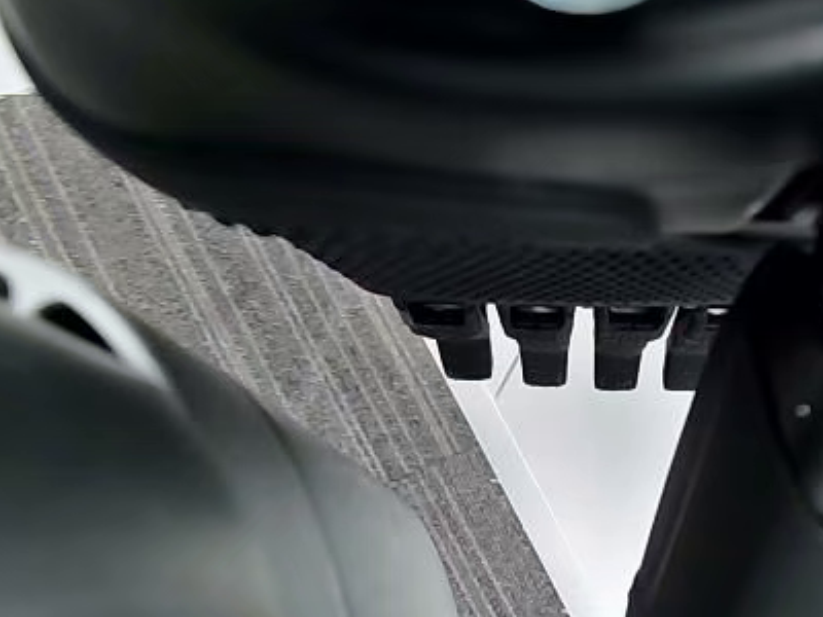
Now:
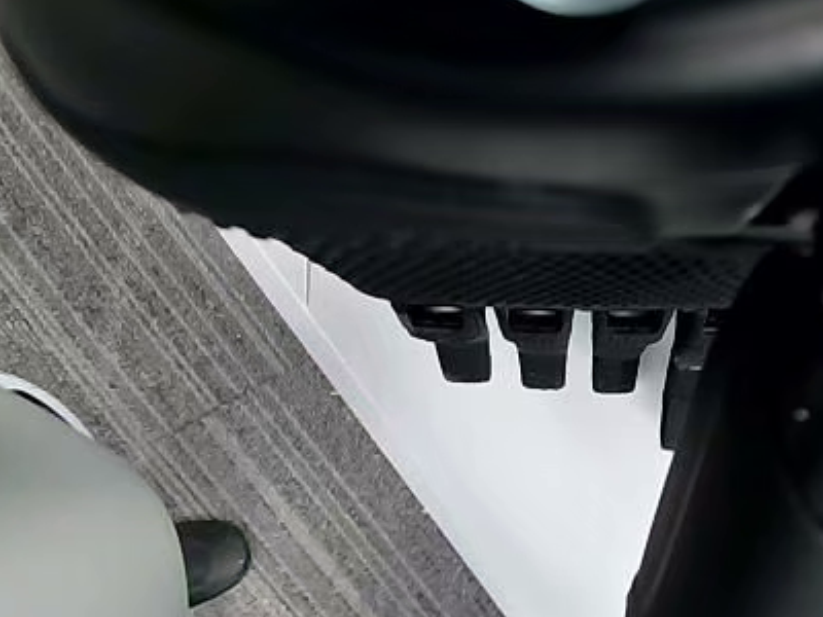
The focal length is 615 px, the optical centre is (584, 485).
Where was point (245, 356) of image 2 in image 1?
[419, 437]
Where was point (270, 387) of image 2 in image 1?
[437, 469]
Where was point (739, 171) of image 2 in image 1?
on the gripper
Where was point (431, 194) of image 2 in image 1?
on the gripper
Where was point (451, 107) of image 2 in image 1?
on the gripper
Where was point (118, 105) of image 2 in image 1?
on the gripper
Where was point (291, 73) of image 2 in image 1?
on the gripper
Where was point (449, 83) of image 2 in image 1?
on the gripper
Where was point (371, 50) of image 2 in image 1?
on the gripper
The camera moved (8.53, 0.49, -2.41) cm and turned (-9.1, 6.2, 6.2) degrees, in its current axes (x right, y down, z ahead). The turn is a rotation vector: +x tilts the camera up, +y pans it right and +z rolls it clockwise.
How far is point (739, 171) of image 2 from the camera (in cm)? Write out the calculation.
Match in image 1: it moves with the camera, so can't triangulate
Depth: about 4.4 cm
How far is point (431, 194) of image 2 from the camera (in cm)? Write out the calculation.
Match in image 1: it moves with the camera, so can't triangulate
Depth: about 4.7 cm
